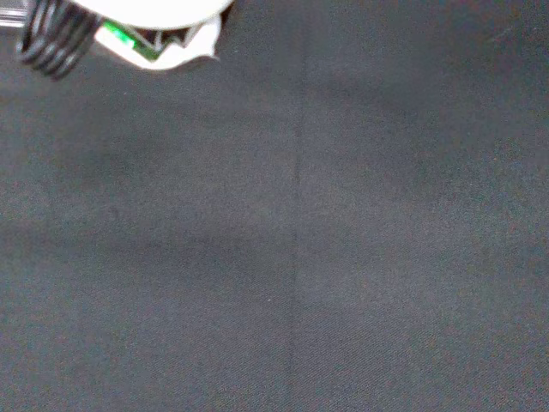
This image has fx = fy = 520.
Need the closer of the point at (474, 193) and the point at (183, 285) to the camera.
the point at (183, 285)

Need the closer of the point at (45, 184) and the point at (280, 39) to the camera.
the point at (45, 184)

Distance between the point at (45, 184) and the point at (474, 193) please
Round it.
around 22 cm

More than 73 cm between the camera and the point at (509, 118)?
no

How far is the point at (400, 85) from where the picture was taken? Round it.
around 32 cm

